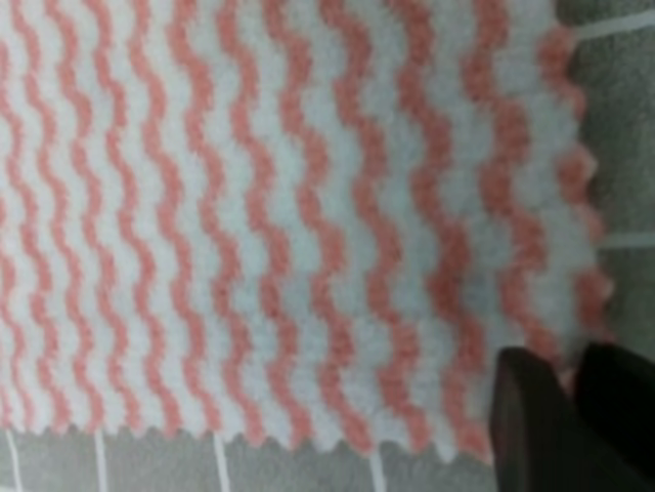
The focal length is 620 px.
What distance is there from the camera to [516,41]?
11.9 centimetres

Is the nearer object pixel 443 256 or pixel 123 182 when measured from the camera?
pixel 443 256

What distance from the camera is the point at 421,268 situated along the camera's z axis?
136 mm

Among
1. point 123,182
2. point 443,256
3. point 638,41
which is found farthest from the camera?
point 123,182

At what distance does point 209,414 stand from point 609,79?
0.127 m

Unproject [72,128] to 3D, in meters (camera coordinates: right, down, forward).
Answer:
(-0.071, -0.039, 0.182)

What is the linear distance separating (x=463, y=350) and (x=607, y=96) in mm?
57

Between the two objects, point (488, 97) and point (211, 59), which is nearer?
point (488, 97)

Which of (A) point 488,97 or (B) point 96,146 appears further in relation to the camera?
(B) point 96,146

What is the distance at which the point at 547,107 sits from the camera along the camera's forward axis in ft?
0.389

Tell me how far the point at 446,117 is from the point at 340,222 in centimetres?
3.3

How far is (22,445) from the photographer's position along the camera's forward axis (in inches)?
8.70

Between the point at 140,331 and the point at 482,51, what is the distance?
4.70 inches

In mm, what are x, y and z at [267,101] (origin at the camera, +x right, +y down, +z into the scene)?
(-12, -38, 149)

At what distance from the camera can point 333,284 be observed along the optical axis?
0.485ft

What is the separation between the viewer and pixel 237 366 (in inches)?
6.53

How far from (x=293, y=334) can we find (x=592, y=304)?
0.227 feet

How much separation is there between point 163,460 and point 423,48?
0.136 meters

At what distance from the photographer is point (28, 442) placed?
0.718ft

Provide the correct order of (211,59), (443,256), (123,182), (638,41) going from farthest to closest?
1. (123,182)
2. (211,59)
3. (443,256)
4. (638,41)

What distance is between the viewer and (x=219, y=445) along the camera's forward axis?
175 mm

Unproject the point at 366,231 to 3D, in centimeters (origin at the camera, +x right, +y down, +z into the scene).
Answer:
(1.2, -0.7, 14.1)

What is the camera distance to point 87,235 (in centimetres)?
18.6
